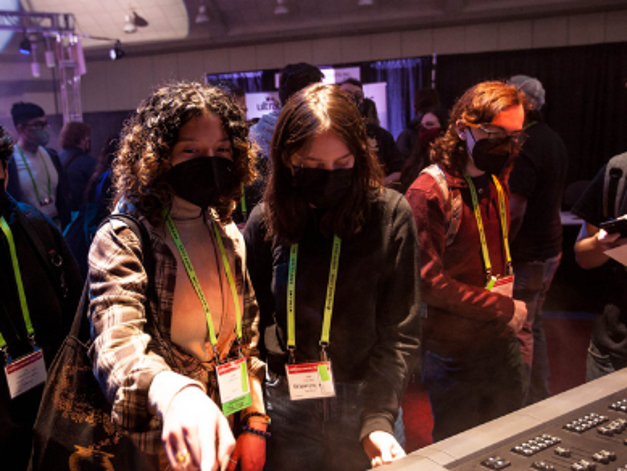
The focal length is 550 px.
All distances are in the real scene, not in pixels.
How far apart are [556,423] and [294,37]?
956 centimetres

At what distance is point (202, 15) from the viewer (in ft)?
31.1

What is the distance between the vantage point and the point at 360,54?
9.89 metres

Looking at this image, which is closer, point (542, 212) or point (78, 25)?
point (542, 212)

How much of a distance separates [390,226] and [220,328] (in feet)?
1.87

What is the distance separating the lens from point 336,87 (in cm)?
159

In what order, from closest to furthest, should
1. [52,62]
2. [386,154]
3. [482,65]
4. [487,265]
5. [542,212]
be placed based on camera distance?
[487,265]
[542,212]
[386,154]
[52,62]
[482,65]

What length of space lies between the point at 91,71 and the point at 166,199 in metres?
12.0

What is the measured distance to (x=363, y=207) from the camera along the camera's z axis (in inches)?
62.3

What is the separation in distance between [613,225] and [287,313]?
3.53ft

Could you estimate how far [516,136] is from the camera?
2.22 metres

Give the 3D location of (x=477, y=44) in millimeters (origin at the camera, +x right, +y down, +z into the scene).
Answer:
(2662, -3140, 9484)

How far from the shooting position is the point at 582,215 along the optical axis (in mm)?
2277

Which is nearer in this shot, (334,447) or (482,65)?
(334,447)

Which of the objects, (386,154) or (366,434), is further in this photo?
(386,154)

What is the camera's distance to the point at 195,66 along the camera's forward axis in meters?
10.9

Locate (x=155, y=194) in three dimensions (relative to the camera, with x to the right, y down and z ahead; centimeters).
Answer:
(-39, -10, 132)

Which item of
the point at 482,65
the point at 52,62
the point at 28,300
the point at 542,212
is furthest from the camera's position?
the point at 482,65

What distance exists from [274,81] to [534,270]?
8048 millimetres

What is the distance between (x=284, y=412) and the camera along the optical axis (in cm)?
161

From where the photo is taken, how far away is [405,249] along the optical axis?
1593 mm

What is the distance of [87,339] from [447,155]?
1.53 metres

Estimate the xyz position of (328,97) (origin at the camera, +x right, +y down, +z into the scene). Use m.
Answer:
(0.04, -0.38, 1.52)
